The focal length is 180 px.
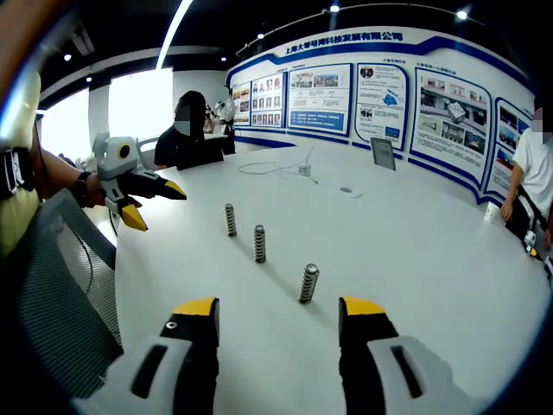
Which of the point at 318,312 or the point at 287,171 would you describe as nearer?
the point at 318,312

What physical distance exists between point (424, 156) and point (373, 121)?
0.733 metres

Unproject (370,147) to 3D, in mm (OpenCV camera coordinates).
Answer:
(1110, -811, 1933)

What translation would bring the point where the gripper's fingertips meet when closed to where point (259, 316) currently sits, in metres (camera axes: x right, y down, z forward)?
(-0.026, 0.052, 0.052)

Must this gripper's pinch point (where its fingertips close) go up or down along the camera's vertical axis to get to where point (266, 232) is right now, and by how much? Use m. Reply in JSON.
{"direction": "up", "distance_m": 0.029}

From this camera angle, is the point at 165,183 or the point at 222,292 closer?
the point at 222,292

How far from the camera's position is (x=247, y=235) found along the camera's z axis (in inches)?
12.24

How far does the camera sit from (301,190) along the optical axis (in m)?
0.499

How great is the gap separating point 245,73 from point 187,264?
438.8 centimetres

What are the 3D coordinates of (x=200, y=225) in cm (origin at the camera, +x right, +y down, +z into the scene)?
(-15.5, 2.3, 33.1)

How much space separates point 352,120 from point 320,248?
2.253 m

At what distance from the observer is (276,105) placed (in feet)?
9.412

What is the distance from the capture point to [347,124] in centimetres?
204.0

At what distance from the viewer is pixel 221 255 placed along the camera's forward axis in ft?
0.858

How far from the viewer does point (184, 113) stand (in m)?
0.819

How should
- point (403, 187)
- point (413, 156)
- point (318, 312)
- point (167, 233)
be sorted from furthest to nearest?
1. point (413, 156)
2. point (403, 187)
3. point (167, 233)
4. point (318, 312)

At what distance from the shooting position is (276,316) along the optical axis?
0.587 feet

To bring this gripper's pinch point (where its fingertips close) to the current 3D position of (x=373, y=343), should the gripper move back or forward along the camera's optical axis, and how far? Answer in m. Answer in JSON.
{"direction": "back", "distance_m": 0.073}

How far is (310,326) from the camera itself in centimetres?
16.7

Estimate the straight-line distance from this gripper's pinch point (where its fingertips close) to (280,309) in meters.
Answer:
0.077

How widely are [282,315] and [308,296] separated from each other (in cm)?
3.5

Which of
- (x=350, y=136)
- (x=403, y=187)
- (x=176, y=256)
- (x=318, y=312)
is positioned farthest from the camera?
(x=350, y=136)

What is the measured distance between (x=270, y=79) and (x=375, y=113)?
2128 millimetres

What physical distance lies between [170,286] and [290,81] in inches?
125.52

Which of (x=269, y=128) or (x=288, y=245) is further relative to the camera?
(x=269, y=128)

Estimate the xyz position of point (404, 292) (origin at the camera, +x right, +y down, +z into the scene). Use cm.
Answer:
(17.6, 11.1, 19.4)

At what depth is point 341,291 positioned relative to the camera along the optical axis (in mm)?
208
